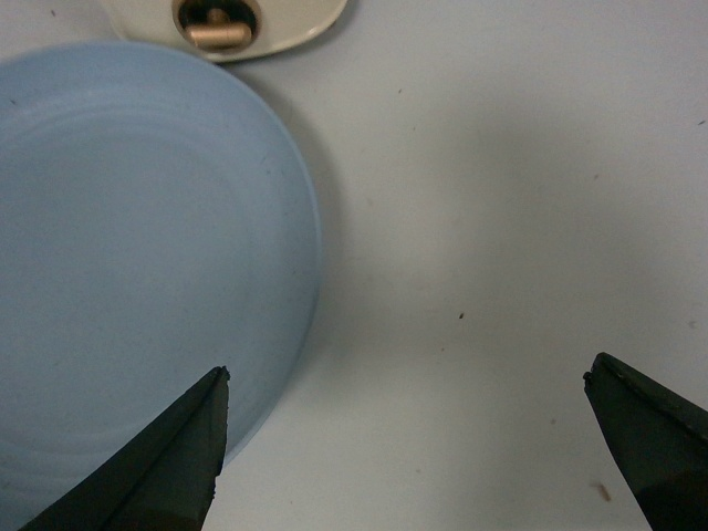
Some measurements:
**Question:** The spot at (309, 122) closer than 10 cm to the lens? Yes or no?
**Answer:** no

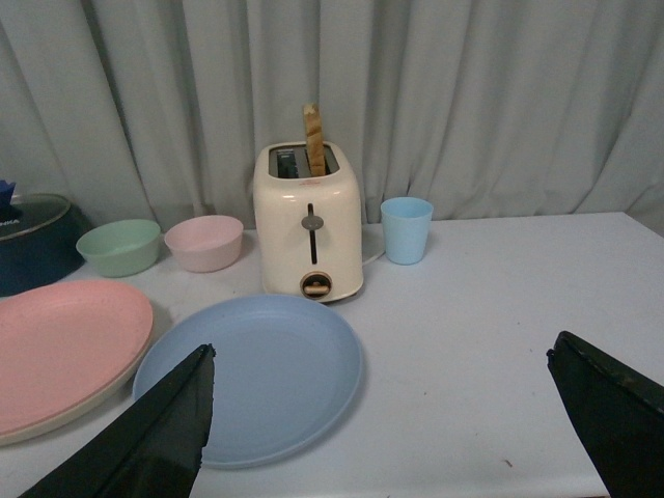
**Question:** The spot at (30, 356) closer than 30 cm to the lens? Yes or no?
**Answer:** no

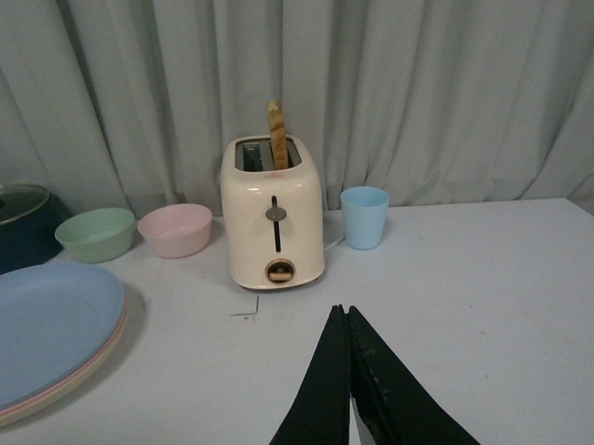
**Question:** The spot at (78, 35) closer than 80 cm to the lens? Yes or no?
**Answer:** yes

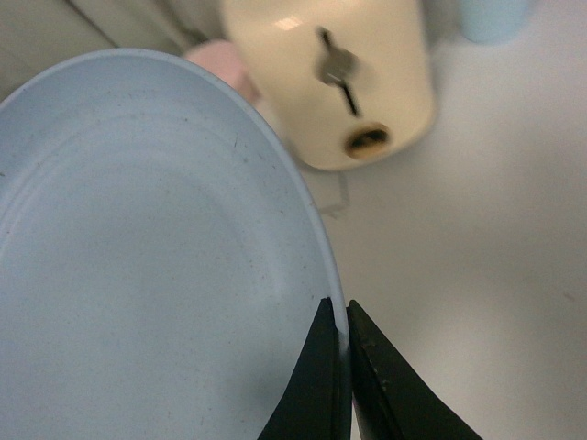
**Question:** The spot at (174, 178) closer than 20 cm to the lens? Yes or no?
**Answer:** yes

